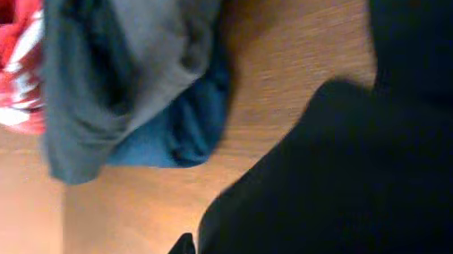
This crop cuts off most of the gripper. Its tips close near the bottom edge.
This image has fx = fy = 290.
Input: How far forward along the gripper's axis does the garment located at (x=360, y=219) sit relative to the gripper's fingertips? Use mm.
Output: 47 mm.
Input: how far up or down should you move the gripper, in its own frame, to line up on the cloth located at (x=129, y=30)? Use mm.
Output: Up by 56 mm.
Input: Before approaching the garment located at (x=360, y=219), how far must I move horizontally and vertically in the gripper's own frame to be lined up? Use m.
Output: Right by 0.073 m / down by 0.029 m.
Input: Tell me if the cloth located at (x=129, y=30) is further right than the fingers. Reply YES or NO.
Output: NO.
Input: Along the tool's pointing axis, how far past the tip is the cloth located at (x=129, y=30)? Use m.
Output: 0.131 m.
